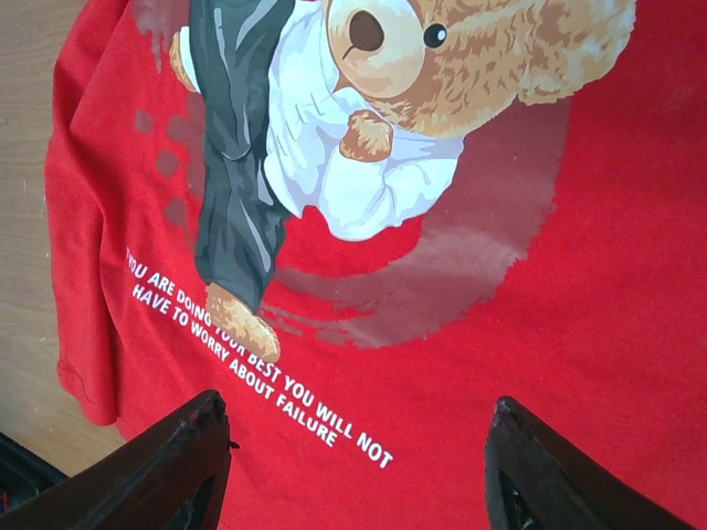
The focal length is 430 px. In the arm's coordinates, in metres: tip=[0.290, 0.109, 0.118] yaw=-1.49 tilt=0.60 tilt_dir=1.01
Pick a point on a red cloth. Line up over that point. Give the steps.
Red cloth: pixel (590, 334)
Where the gripper would land: (479, 308)
Error right in the image ≈ 0.043 m
Error up in the image ≈ -0.005 m
Image right, in the arm's axes = (cos(yaw), sin(yaw)) = (cos(-1.49), sin(-1.49)) = (0.081, -0.997)
Image up, in the arm's axes = (-sin(yaw), cos(yaw)) = (0.997, 0.081)
Move = error right × image right + error up × image up = 0.043 × (0.081, -0.997) + (-0.005) × (0.997, 0.081) = (-0.002, -0.043) m
Goal = tip + move = (0.290, 0.109) + (-0.002, -0.043) = (0.288, 0.066) m
Length of the move = √((-0.002)² + (-0.043)²) = 0.043 m
Already lined up (within 0.02 m)? 0.043 ≥ 0.02, so no
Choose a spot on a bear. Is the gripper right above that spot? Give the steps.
Bear: pixel (345, 104)
Where the gripper would land: (479, 308)
Error right in the image ≈ -0.064 m
Error up in the image ≈ 0.091 m
Image right, in the arm's axes = (cos(yaw), sin(yaw)) = (cos(-1.49), sin(-1.49)) = (0.081, -0.997)
Image up, in the arm's axes = (-sin(yaw), cos(yaw)) = (0.997, 0.081)
Move = error right × image right + error up × image up = -0.064 × (0.081, -0.997) + 0.091 × (0.997, 0.081) = (0.086, 0.071) m
Goal = tip + move = (0.290, 0.109) + (0.086, 0.071) = (0.376, 0.180) m
Length of the move = √(0.086² + 0.071²) = 0.112 m
Lined up (within 0.02 m)? 0.112 ≥ 0.02, so no
